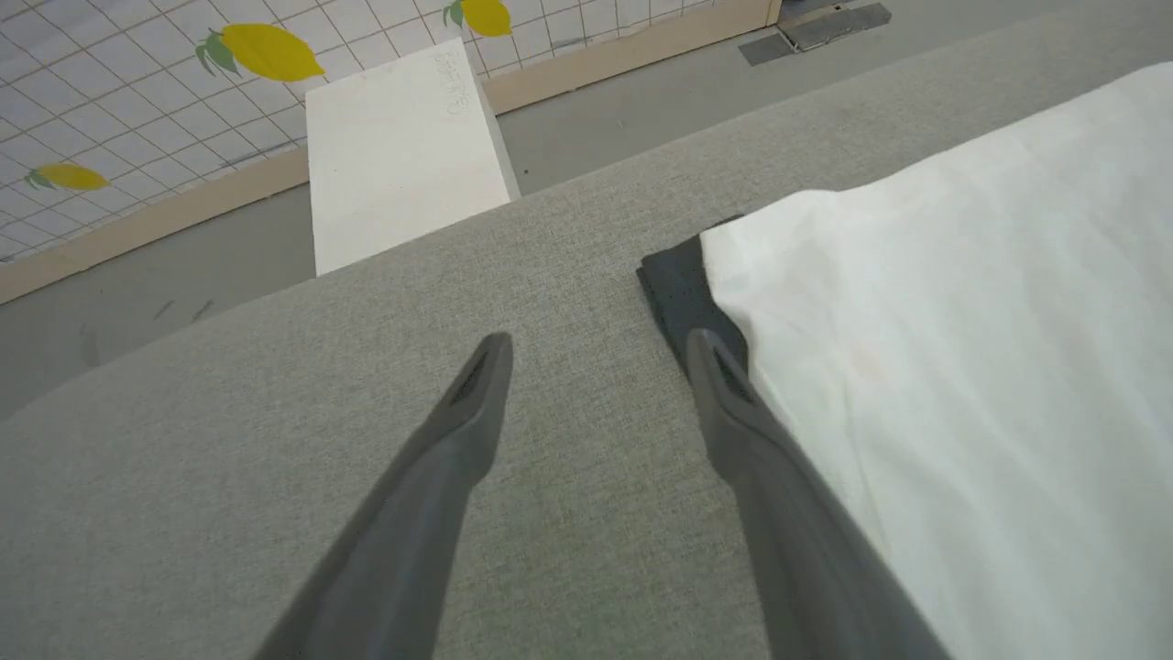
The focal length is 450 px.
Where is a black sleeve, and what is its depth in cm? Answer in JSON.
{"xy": [674, 283], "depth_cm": 16.7}
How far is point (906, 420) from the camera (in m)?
0.137
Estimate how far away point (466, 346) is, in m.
0.177
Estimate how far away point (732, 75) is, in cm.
69.5
